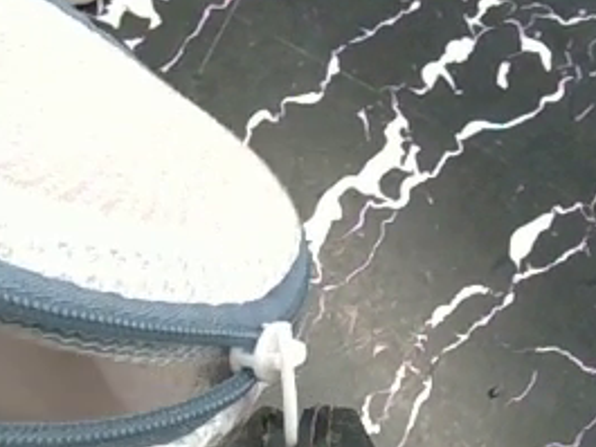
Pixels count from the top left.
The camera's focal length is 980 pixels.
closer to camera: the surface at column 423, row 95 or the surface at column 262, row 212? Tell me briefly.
The surface at column 262, row 212.
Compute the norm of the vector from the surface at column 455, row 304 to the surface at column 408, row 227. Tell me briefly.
Best guess: 3.1 cm.
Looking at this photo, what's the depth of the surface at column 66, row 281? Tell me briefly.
It's about 11.9 cm away.
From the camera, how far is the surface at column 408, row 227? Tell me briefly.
Roughly 33.6 cm.
